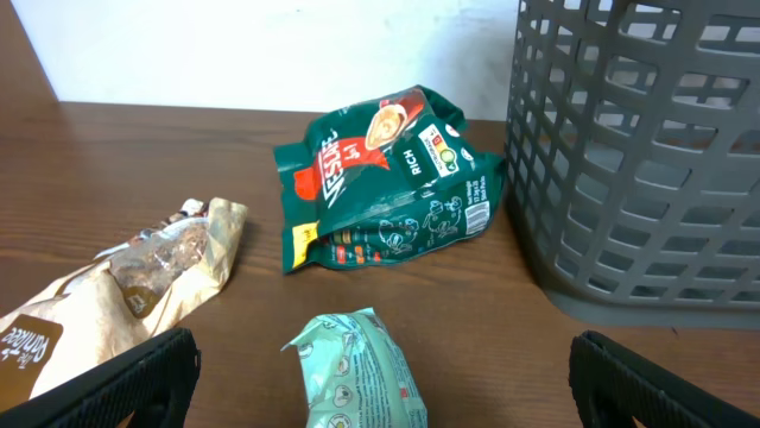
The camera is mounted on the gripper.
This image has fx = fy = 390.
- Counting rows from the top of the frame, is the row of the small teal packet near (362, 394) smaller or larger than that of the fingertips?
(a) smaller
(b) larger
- b
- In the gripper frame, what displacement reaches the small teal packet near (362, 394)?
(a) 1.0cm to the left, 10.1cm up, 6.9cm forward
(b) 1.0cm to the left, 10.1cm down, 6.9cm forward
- b
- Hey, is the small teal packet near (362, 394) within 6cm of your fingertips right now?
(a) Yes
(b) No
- b
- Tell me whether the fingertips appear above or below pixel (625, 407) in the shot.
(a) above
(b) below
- a
